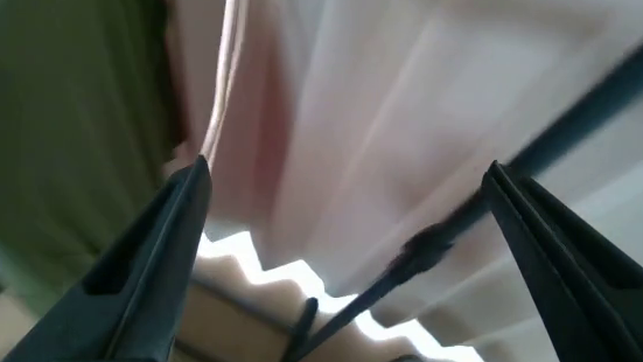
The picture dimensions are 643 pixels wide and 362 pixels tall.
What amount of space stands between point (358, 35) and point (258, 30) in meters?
0.12

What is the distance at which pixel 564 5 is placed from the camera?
328 millimetres

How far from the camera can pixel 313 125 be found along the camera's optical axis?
0.56 meters

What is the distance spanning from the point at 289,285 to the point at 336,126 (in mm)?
642

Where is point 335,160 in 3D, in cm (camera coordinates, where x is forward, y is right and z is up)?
(61.7, 2.2, 3.3)

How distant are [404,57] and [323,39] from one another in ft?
0.31

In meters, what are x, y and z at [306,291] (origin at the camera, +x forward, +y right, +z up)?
(1.065, -0.044, -0.311)

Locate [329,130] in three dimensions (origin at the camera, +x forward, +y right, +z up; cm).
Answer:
(56.2, 1.1, 7.5)

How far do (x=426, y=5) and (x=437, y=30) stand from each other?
29mm

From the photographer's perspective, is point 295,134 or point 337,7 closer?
point 337,7

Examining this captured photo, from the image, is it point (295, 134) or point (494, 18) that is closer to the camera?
point (494, 18)

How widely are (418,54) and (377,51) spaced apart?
0.147 feet

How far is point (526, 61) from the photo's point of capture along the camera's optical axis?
379 millimetres

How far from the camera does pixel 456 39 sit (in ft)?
1.26

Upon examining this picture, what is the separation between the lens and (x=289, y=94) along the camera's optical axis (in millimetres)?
528

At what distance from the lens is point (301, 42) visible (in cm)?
45.0

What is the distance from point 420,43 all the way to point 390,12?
0.153ft

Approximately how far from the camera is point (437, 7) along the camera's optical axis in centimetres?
36.4

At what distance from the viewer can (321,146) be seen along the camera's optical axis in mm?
597

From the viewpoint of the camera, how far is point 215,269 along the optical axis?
1.04 metres
